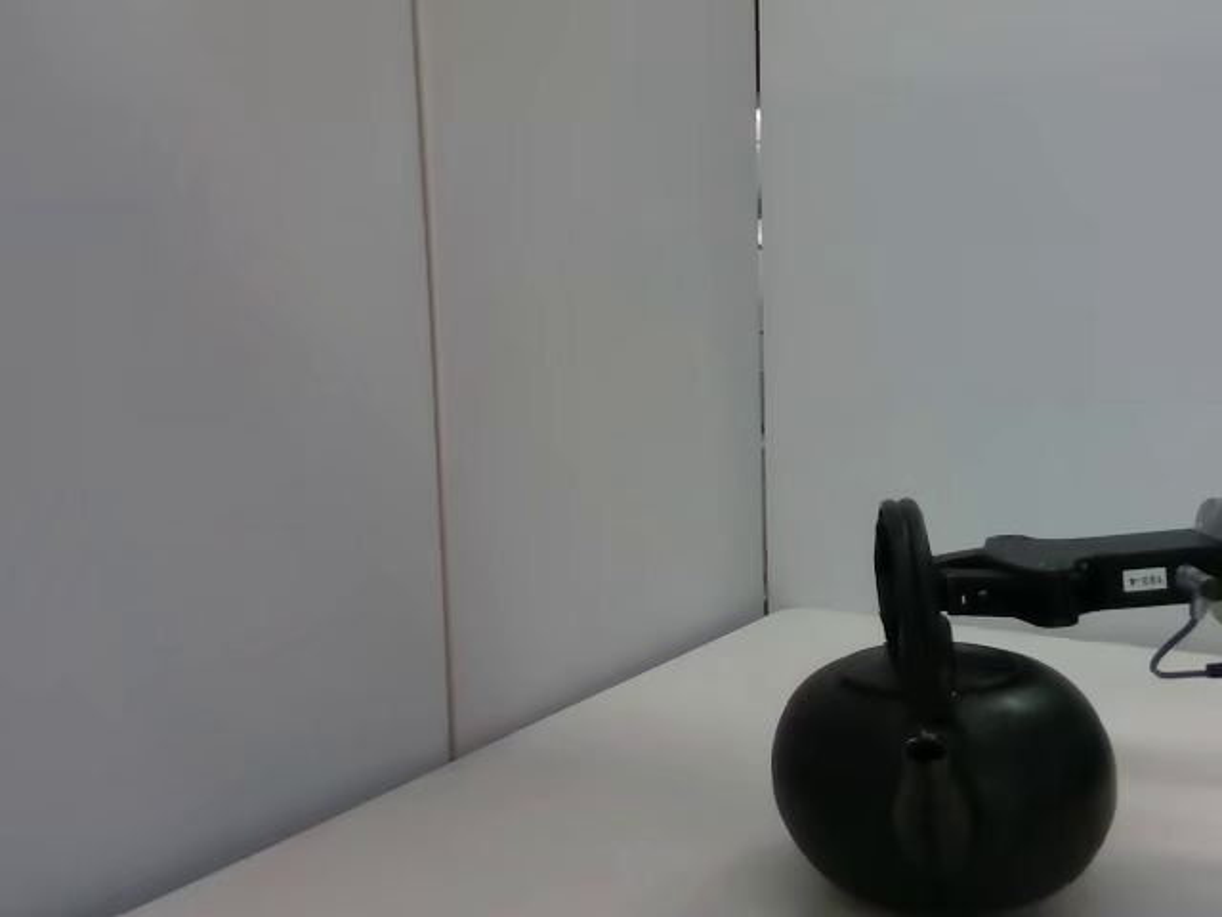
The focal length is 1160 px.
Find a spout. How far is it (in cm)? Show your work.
Pixel: (930, 816)
Endpoints: (932, 734), (932, 868)
Size in pixels = 868 - 734 = 134 px
Actual size ~ 4.8 cm
Distance = focal length * actual size / size in pixels = 1160 * 4.8 / 134 = 41.6 cm
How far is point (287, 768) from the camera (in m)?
0.578
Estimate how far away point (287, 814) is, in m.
0.579
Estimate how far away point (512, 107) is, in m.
0.697
